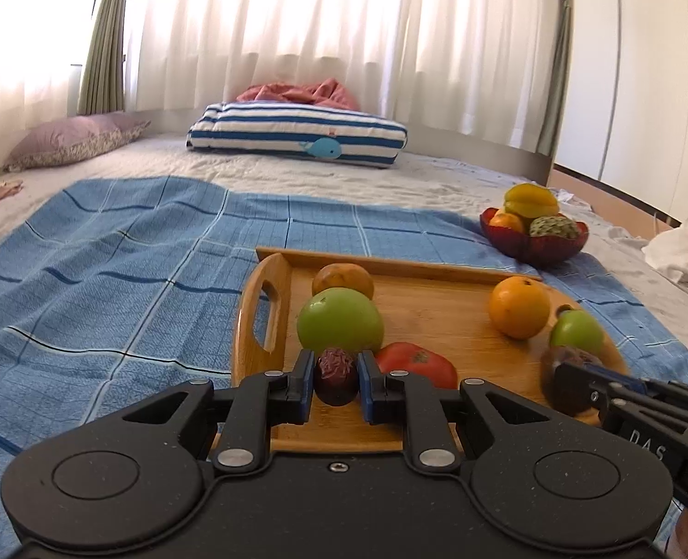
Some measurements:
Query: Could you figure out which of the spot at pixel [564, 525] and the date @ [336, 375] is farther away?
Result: date @ [336, 375]
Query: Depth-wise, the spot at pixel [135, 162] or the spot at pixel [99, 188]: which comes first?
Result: spot at pixel [99, 188]
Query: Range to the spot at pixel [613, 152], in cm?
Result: 101.5
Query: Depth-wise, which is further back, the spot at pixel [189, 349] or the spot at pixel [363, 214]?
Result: spot at pixel [363, 214]
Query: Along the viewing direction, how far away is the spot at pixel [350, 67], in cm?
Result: 140.2
